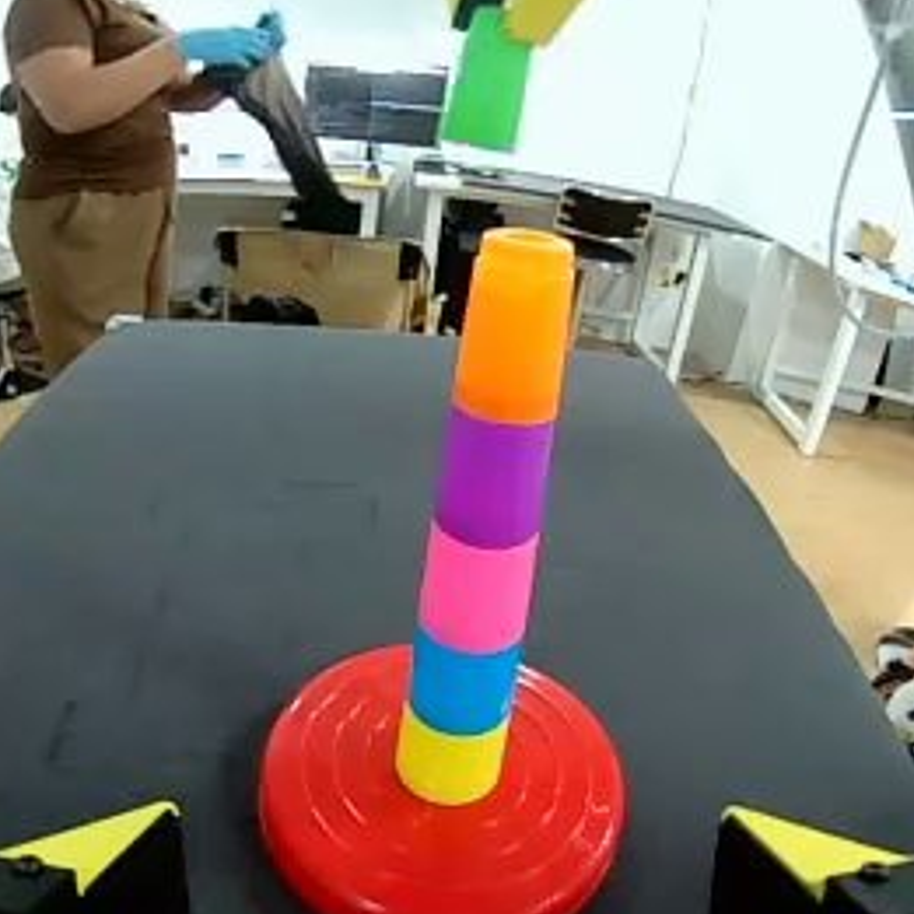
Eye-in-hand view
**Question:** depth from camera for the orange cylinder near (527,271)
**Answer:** 203 mm

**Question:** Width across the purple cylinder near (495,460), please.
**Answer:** 33 mm

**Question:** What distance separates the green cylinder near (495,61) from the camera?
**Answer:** 206 mm

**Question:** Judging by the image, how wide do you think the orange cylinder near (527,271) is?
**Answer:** 31 mm

